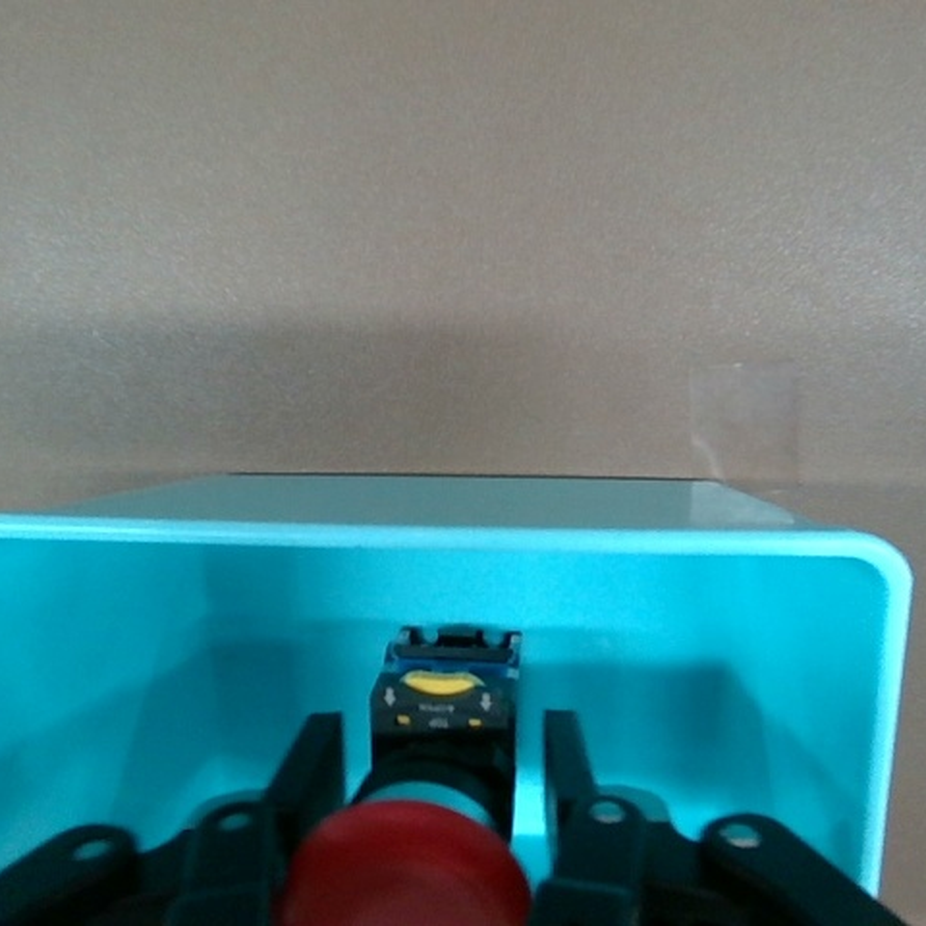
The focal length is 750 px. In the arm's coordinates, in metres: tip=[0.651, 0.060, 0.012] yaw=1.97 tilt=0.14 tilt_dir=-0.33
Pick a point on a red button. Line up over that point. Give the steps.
Red button: at (408, 872)
Going straight down, the gripper lands at: (460, 690)
Gap right in the picture ~ 0.004 m
Gap up in the picture ~ 0.016 m (measured in the arm's xy plane; from this camera angle, the point appears below the landing spot)
Picture right, in the arm's axes = (cos(yaw), sin(yaw)) = (cos(1.97), sin(1.97)) = (-0.389, 0.921)
Picture up, in the arm's axes = (-sin(yaw), cos(yaw)) = (-0.921, -0.389)
Move = gap right * picture right + gap up * picture up = 0.004 * (-0.389, 0.921) + 0.016 * (-0.921, -0.389) = (-0.016, -0.003) m
Goal = tip + move = (0.651, 0.060) + (-0.016, -0.003) = (0.635, 0.057) m
Length of the move = sqrt((-0.016)**2 + (-0.003)**2) = 0.016 m
Lined up before moving (within 0.02 m)? 0.016 < 0.02, so yes
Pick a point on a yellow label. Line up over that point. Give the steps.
Yellow label: at (435, 685)
Going straight down, the gripper lands at: (460, 690)
Gap right in the picture ~ 0.001 m
Gap up in the picture ~ 0.022 m
Picture right, in the arm's axes = (cos(yaw), sin(yaw)) = (cos(1.97), sin(1.97)) = (-0.389, 0.921)
Picture up, in the arm's axes = (-sin(yaw), cos(yaw)) = (-0.921, -0.389)
Move = gap right * picture right + gap up * picture up = 0.001 * (-0.389, 0.921) + 0.022 * (-0.921, -0.389) = (-0.021, -0.008) m
Goal = tip + move = (0.651, 0.060) + (-0.021, -0.008) = (0.630, 0.052) m
Length of the move = sqrt((-0.021)**2 + (-0.008)**2) = 0.022 m
Lined up before moving (within 0.02 m)? 0.022 >= 0.02, so no
